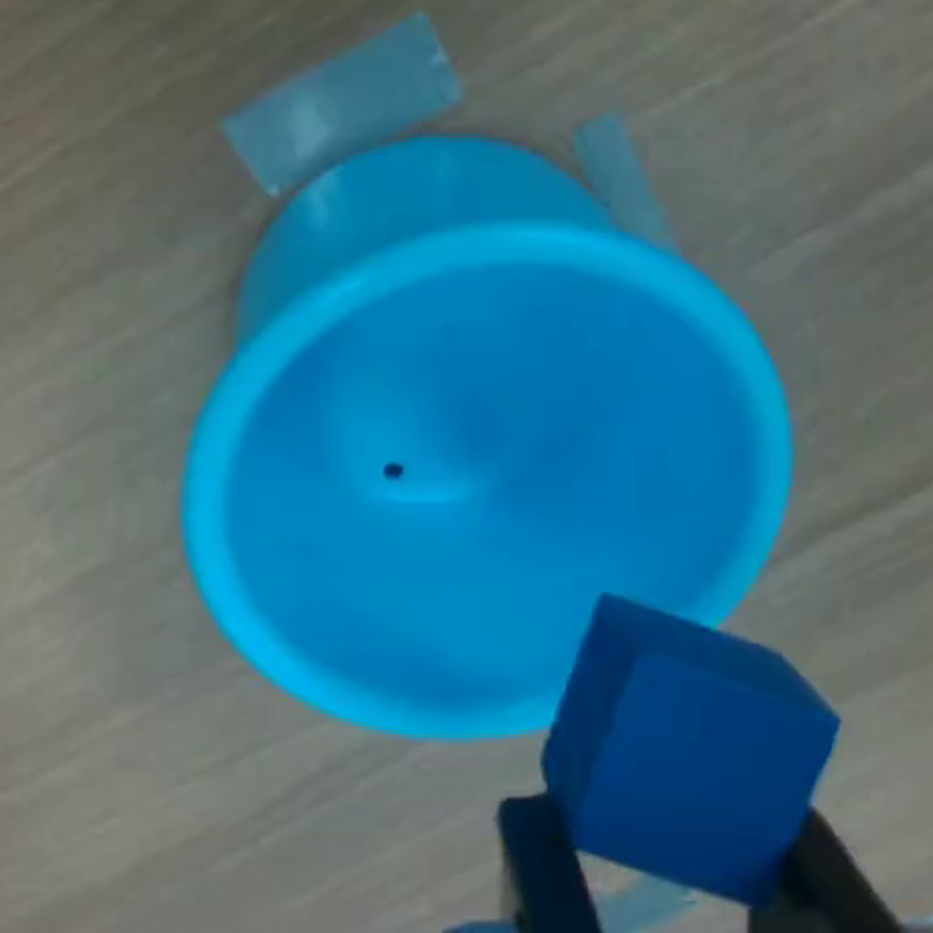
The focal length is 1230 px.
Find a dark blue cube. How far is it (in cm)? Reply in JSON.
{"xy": [690, 741], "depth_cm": 14.4}
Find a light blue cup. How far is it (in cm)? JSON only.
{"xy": [487, 414], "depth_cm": 27.3}
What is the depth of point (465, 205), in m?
0.193
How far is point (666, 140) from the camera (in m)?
0.251
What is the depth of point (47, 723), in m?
0.311
